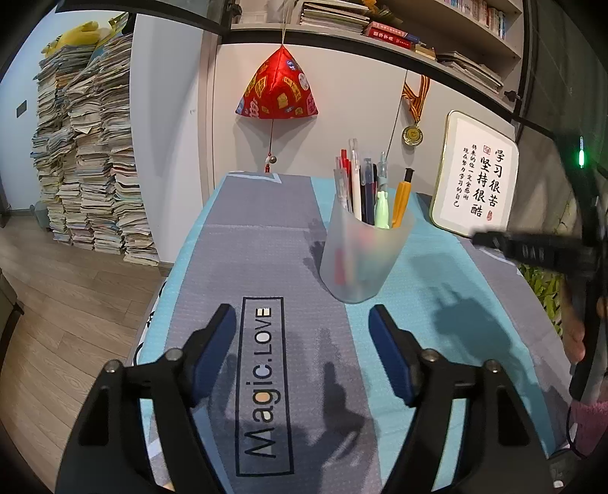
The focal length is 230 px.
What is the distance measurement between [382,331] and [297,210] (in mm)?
283

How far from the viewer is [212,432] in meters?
0.12

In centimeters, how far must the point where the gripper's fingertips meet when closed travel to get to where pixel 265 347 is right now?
7.8

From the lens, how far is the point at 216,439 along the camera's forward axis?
112mm

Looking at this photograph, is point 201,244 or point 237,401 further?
point 201,244

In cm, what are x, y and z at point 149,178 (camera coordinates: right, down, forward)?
(-48.2, -21.7, 58.1)

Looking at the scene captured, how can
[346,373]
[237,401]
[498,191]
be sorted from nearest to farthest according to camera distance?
[237,401] → [346,373] → [498,191]

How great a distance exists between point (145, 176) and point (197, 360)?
28.79 inches

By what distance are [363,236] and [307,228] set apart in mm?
151

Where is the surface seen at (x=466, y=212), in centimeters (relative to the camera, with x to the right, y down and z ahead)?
(30.9, -6.9, 36.6)

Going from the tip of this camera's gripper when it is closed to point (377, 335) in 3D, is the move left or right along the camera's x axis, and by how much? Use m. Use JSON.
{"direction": "right", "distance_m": 0.033}

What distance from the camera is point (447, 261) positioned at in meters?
0.31

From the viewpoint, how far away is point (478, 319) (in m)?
0.23

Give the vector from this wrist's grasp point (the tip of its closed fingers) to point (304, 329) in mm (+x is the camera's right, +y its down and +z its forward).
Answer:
(-1, 38, 70)

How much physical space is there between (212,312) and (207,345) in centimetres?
13.0

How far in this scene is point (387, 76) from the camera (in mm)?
482

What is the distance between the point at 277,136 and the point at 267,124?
0.05 m

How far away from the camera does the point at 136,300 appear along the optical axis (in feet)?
2.39

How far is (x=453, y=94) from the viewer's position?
493mm

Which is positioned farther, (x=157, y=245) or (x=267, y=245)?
(x=157, y=245)

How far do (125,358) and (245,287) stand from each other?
2.339 ft

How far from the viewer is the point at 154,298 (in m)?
0.76

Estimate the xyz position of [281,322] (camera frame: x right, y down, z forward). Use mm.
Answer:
(-22, 67, 203)

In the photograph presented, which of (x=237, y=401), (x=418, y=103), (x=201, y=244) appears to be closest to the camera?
(x=237, y=401)

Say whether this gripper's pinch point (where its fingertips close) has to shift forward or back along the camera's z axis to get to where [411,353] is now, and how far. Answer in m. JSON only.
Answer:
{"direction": "back", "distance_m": 0.058}

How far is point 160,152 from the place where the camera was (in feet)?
1.75
